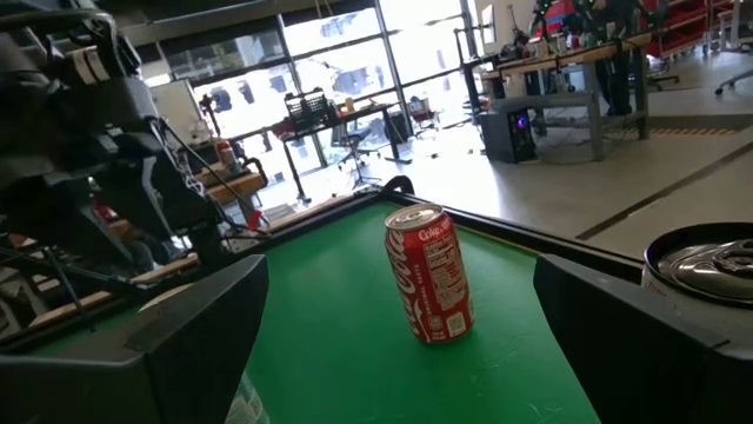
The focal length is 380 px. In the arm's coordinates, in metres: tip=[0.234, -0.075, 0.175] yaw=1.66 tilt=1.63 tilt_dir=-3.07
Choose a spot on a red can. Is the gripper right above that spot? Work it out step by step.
Red can: pixel (431, 289)
Going straight down, the gripper lands: below the picture
Gap right in the picture ≈ 0.005 m
Gap up in the picture ≈ 0.188 m
Picture right, in the arm's axes = (cos(yaw), sin(yaw)) = (cos(1.66), sin(1.66)) = (-0.089, 0.996)
Picture up, in the arm's axes = (-sin(yaw), cos(yaw)) = (-0.996, -0.089)
Move = gap right × picture right + gap up × picture up = 0.005 × (-0.089, 0.996) + 0.188 × (-0.996, -0.089) = (-0.188, -0.012) m
Target = tip + move = (0.234, -0.075) + (-0.188, -0.012) = (0.046, -0.087) m
Distance to move = √((-0.188)² + (-0.012)²) = 0.188 m
Lined up (within 0.02 m)? 0.188 ≥ 0.02, so no
